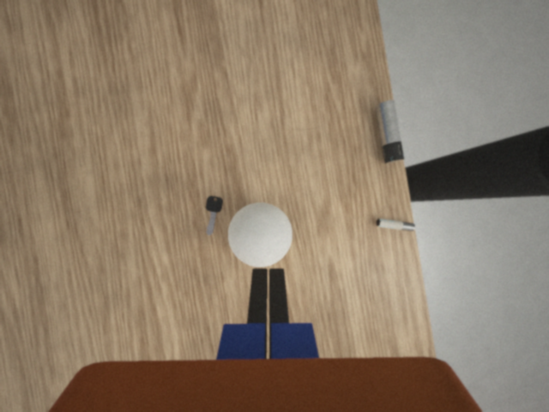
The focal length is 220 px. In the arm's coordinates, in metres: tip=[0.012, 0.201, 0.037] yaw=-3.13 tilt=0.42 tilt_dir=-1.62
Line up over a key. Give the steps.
Key: pixel (213, 209)
Going straight down, the gripper lands at: (266, 258)
Gap right in the image ≈ -0.062 m
Gap up in the image ≈ 0.046 m
Image right, in the arm's axes = (cos(yaw), sin(yaw)) = (cos(-3.13), sin(-3.13)) = (-1.000, -0.012)
Image up, in the arm's axes = (-sin(yaw), cos(yaw)) = (0.012, -1.000)
Move = gap right * image right + gap up * image up = -0.062 * (-1.000, -0.012) + 0.046 * (0.012, -1.000) = (0.063, -0.045) m
Target = tip + move = (0.012, 0.201) + (0.063, -0.045) = (0.075, 0.156) m
Length of the move = sqrt(0.063^2 + (-0.045)^2) = 0.077 m
Lined up already (within 0.02 m)? 0.077 >= 0.02, so no
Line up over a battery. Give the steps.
Battery: pixel (395, 224)
Going straight down, the gripper lands at: (266, 258)
Gap right in the image ≈ 0.155 m
Gap up in the image ≈ 0.029 m
Image right, in the arm's axes = (cos(yaw), sin(yaw)) = (cos(-3.13), sin(-3.13)) = (-1.000, -0.012)
Image up, in the arm's axes = (-sin(yaw), cos(yaw)) = (0.012, -1.000)
Move = gap right * image right + gap up * image up = 0.155 * (-1.000, -0.012) + 0.029 * (0.012, -1.000) = (-0.155, -0.031) m
Target = tip + move = (0.012, 0.201) + (-0.155, -0.031) = (-0.143, 0.170) m
Length of the move = sqrt((-0.155)^2 + (-0.031)^2) = 0.158 m
Lined up already (within 0.02 m)? 0.158 >= 0.02, so no
